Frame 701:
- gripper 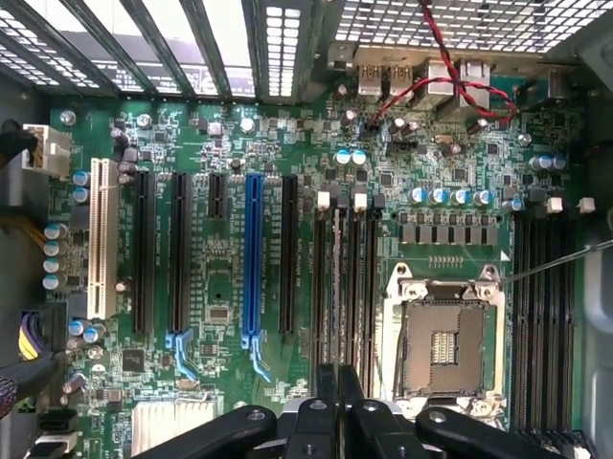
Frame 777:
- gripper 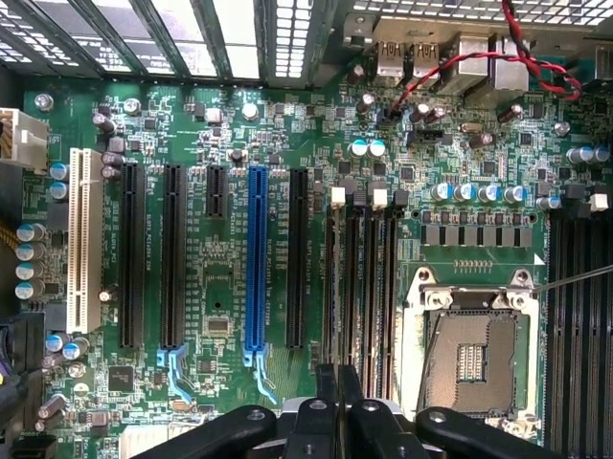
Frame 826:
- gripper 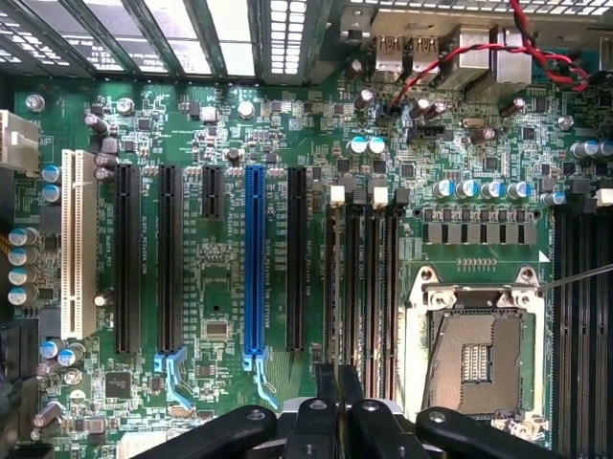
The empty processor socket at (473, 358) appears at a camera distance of 20 centimeters.
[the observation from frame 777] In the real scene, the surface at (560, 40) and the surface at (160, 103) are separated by 20 centimeters, point to point.
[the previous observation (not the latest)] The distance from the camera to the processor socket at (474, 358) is 20 centimeters.
